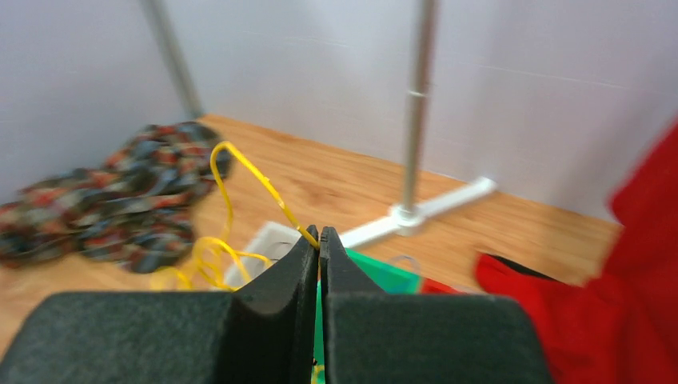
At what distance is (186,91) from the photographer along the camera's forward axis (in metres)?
0.874

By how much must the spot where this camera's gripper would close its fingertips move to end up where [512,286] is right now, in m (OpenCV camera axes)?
(0.250, 0.113, 0.324)

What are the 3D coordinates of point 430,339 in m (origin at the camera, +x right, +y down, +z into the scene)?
(0.009, 0.014, 0.031)

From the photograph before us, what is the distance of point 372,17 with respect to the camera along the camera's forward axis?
55.2 centimetres

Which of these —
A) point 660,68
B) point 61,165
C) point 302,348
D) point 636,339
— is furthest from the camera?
point 61,165

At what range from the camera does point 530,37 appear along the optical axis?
469 millimetres

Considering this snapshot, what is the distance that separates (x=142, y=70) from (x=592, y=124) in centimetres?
87.2

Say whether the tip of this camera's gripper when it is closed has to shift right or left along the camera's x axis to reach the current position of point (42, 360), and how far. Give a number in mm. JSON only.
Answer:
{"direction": "left", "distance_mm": 20}

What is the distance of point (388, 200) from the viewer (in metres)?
0.652

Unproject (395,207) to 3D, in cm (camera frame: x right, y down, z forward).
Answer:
(10.3, 3.0, 59.6)

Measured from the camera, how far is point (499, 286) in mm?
481

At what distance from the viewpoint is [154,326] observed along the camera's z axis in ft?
0.105

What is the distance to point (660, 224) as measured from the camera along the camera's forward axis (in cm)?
36.6

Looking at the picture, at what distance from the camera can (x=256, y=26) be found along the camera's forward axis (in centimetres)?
66.7

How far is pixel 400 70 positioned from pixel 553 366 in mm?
479

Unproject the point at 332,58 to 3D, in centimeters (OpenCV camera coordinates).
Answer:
(-0.7, -24.3, 63.6)

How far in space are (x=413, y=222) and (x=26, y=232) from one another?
62.8 cm

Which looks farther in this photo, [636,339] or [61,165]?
[61,165]

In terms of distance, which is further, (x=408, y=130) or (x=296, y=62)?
(x=296, y=62)

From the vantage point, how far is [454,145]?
634mm

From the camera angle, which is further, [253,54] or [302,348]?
[253,54]

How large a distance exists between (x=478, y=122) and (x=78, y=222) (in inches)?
27.40

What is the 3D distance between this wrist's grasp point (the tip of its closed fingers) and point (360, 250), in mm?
435

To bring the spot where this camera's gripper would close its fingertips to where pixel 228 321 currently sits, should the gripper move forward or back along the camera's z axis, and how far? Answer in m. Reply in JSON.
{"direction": "back", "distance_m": 0.113}

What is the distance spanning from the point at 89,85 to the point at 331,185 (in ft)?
1.718

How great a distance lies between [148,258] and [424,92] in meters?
0.500

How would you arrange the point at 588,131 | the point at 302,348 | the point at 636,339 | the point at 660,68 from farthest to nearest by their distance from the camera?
1. the point at 588,131
2. the point at 660,68
3. the point at 636,339
4. the point at 302,348
